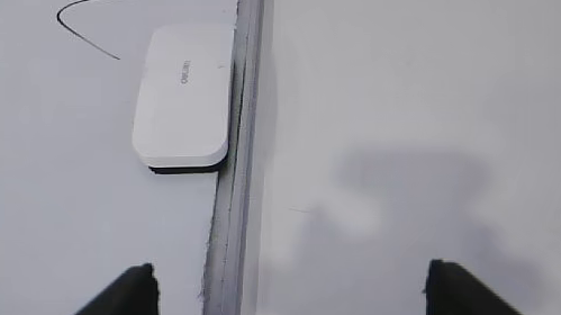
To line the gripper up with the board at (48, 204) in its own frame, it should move 15 cm to the left and 9 cm down.
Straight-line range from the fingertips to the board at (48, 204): 28 cm.
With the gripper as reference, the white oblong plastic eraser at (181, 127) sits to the left.
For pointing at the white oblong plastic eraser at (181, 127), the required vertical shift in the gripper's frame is down.
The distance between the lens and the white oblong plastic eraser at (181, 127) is 36 cm.
